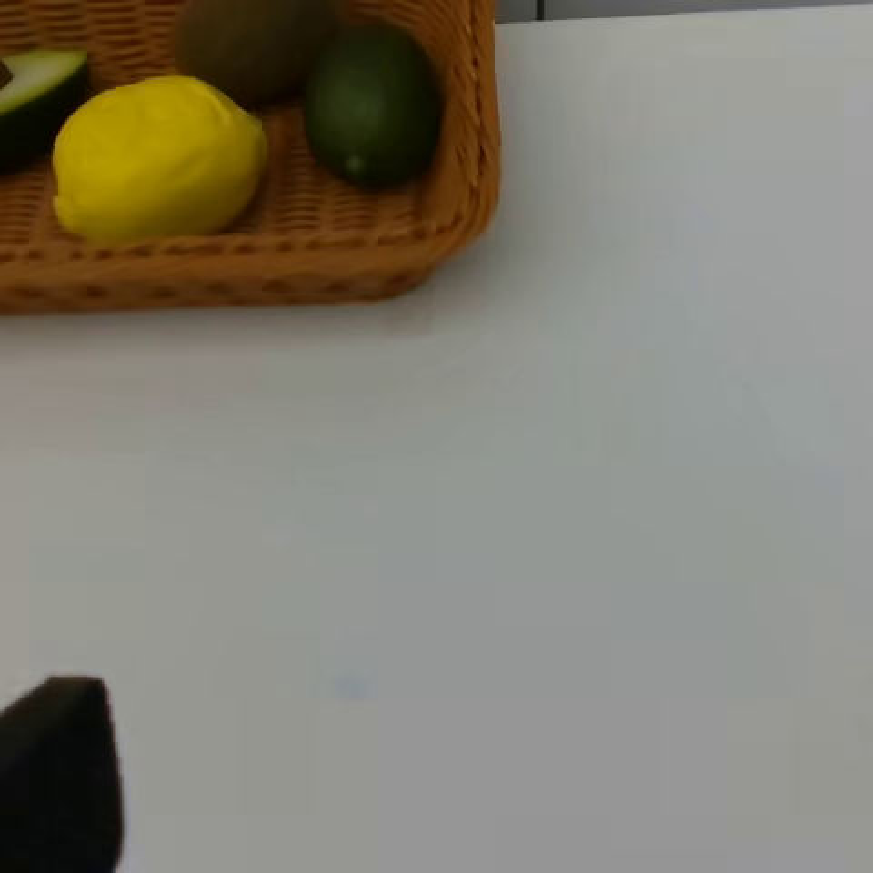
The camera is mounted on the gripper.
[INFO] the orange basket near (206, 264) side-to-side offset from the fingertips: 4.3 inches to the left.
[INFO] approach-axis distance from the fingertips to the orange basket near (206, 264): 12.0 inches.
